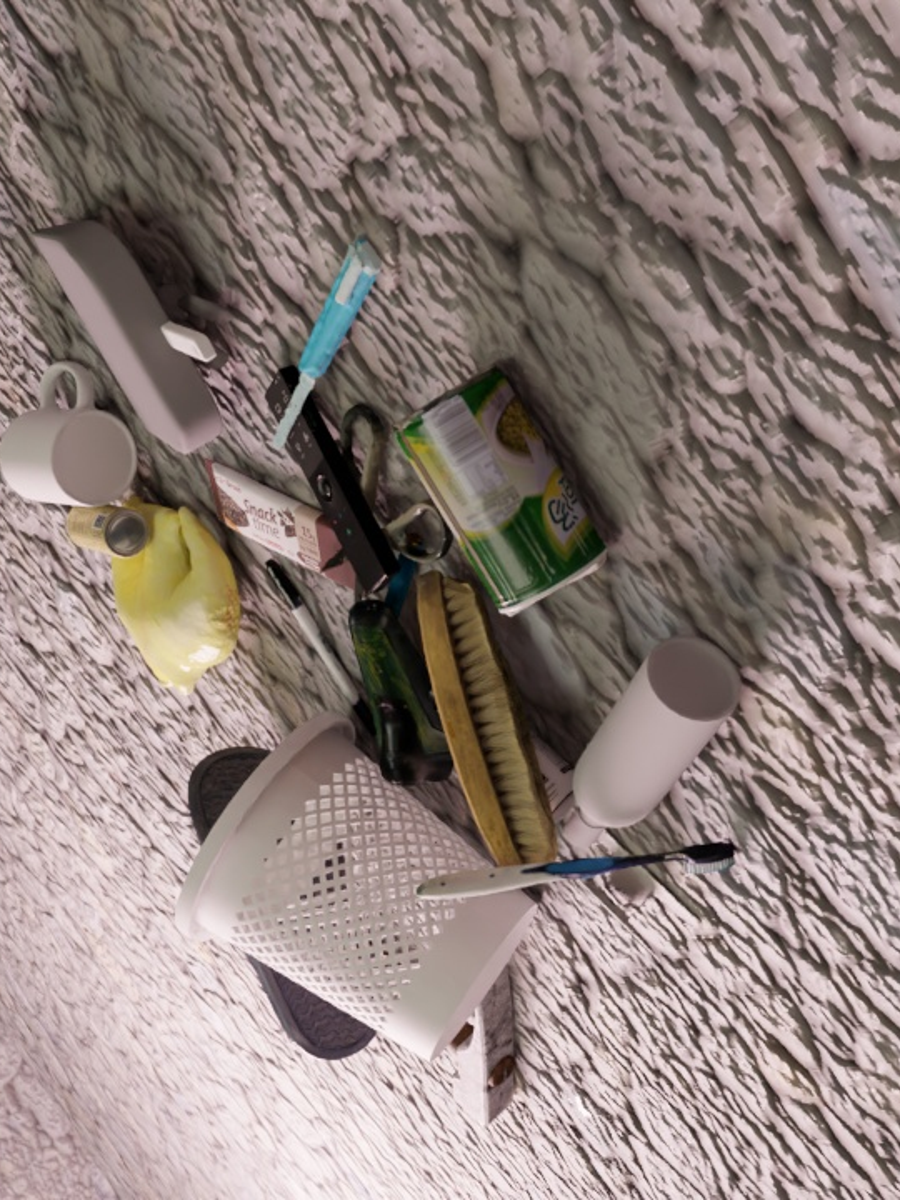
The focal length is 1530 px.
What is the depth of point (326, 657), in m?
1.113
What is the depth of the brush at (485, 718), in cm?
92.6
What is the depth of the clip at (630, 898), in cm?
97.9
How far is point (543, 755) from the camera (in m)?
0.957
